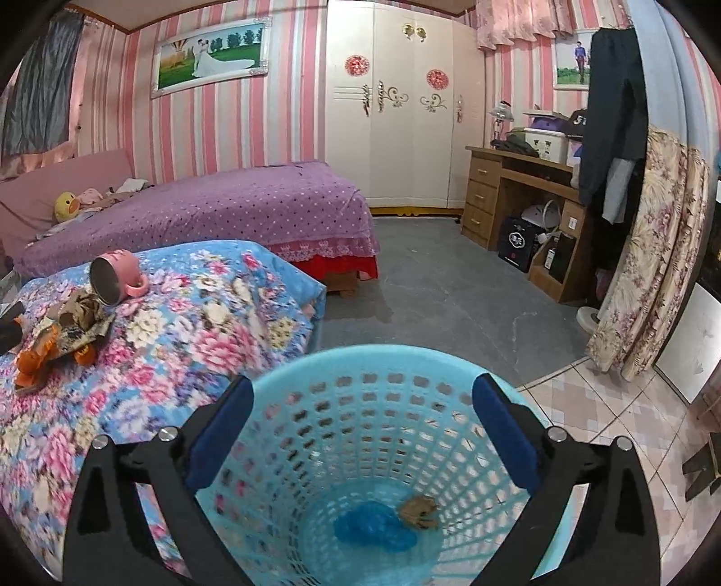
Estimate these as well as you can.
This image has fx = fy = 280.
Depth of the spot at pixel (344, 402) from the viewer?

249 millimeters

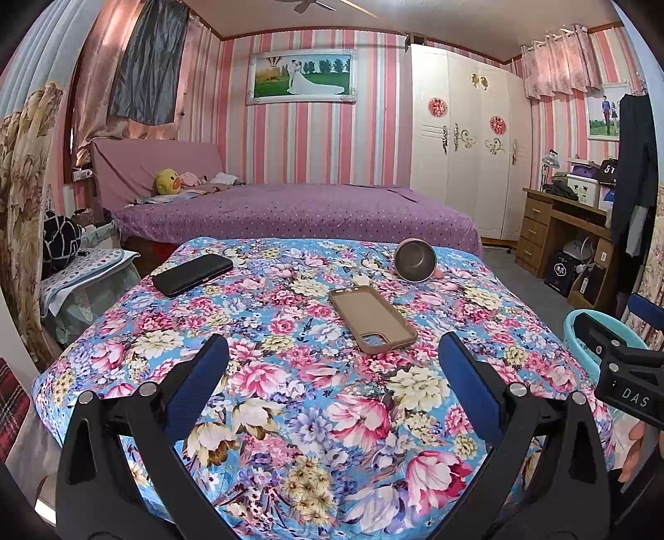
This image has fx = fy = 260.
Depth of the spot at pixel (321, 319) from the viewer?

340 millimeters

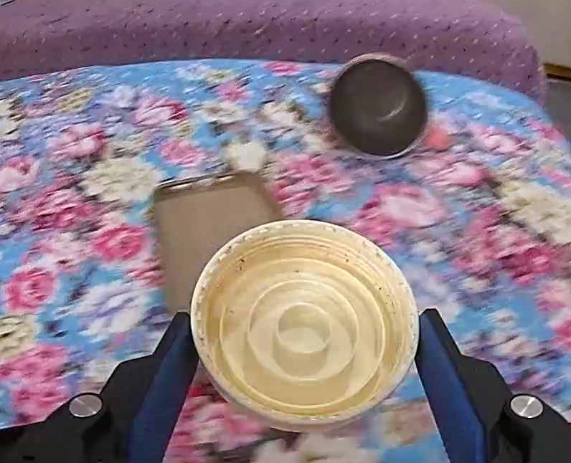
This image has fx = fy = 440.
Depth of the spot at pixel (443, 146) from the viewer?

339 millimeters

